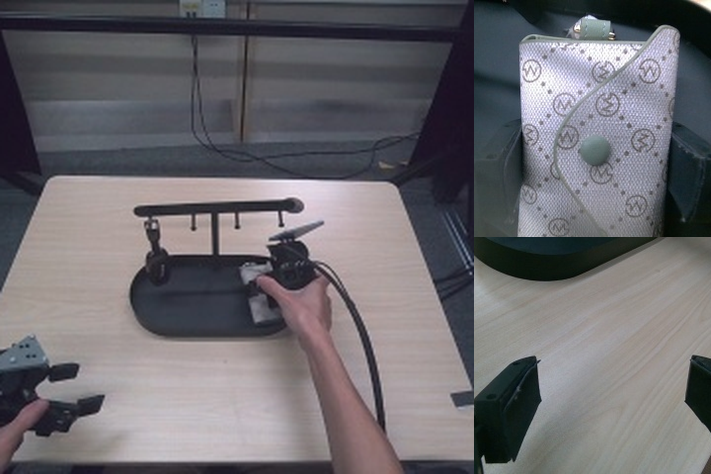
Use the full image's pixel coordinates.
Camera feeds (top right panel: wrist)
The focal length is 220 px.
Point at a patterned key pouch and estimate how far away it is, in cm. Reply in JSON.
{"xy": [599, 146], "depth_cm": 7.5}
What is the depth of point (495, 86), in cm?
15.6
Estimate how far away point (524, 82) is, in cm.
7.8
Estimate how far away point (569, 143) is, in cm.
7.7
